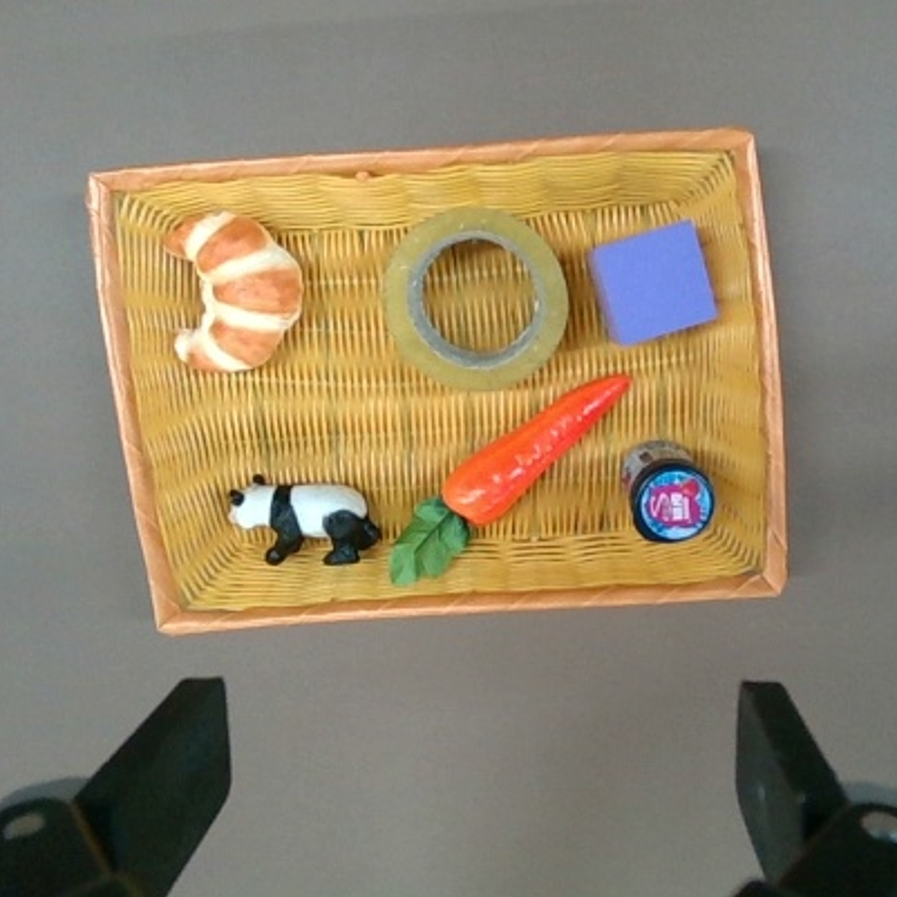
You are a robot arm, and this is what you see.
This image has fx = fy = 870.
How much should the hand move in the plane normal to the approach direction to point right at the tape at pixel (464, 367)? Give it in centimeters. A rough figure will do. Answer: 4 centimeters left, 5 centimeters up
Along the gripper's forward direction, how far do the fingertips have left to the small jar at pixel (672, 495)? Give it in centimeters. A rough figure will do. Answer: about 34 centimeters
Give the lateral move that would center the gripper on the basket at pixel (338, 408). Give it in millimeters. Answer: 124 millimeters left
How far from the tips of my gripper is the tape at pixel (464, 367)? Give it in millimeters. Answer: about 385 millimeters
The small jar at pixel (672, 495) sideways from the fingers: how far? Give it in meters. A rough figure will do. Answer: 0.09 meters right
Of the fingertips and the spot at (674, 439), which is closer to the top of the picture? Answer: the spot at (674, 439)
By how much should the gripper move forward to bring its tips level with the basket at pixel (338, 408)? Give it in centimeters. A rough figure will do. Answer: about 42 centimeters
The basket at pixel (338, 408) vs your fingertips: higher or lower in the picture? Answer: higher
